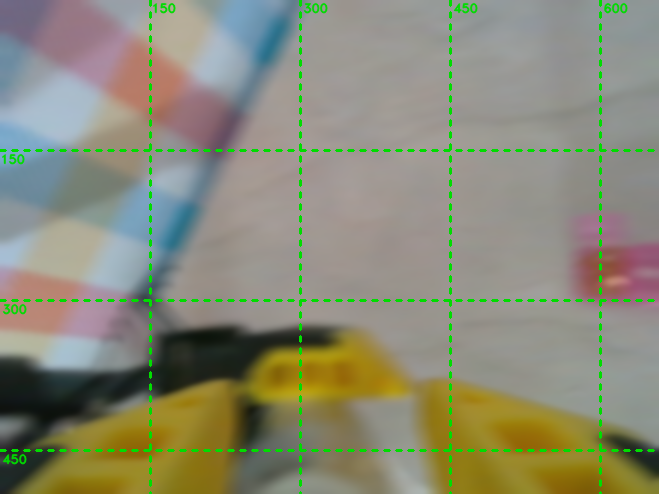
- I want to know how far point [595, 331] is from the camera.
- 11.1 inches
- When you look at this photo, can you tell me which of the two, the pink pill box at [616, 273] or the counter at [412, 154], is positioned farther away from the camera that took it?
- the counter
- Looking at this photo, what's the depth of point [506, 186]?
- 13.8 inches
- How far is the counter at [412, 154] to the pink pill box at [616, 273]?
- 8.4 inches
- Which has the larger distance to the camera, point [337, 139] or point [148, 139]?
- point [148, 139]
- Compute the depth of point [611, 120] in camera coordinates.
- 12.5 inches
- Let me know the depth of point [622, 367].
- 10.6 inches
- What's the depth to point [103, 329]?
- 25.4 inches
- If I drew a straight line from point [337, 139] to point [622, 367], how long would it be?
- 14.0 inches
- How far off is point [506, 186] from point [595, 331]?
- 5.3 inches
